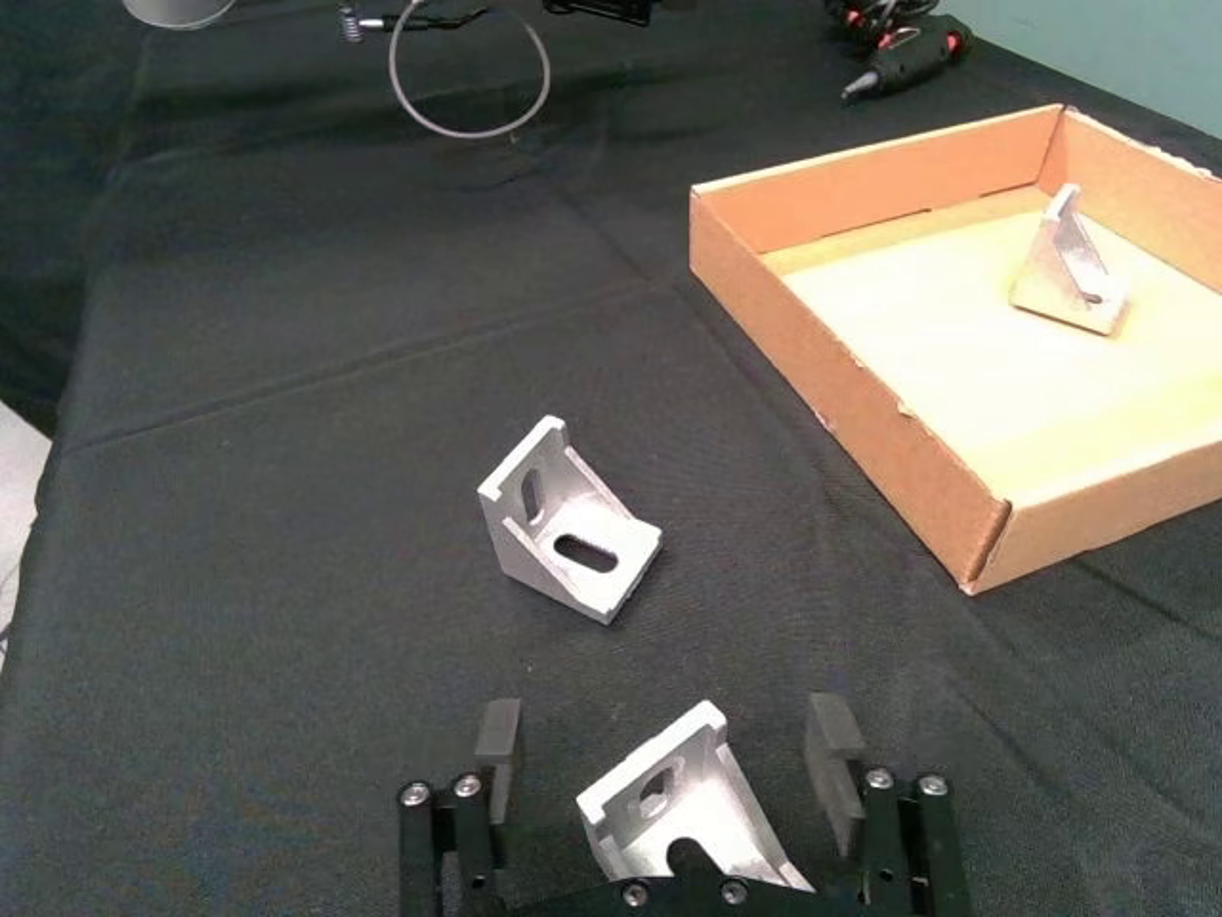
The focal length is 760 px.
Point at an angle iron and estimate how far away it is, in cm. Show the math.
Location: (688, 824)
Edges: (605, 874), (754, 797)
Apparent size = √((754 - 605)² + (874 - 797)²) = 168 px
Actual size ≈ 3.7 cm
Distance = focal length × actual size / apparent size = 760 × 3.7 / 168 = 16.7 cm
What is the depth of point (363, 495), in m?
0.26
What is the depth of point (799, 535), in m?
0.24
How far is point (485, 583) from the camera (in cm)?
23.6
